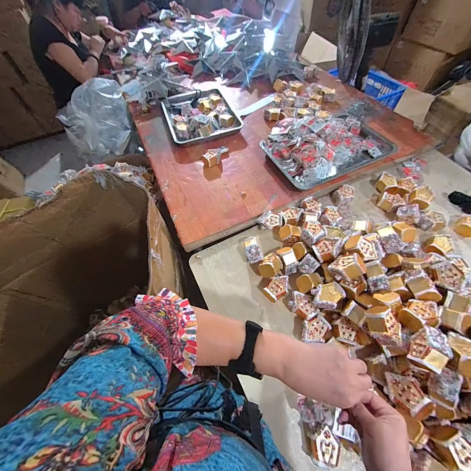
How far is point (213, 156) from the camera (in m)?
0.96
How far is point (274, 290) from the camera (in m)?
0.65
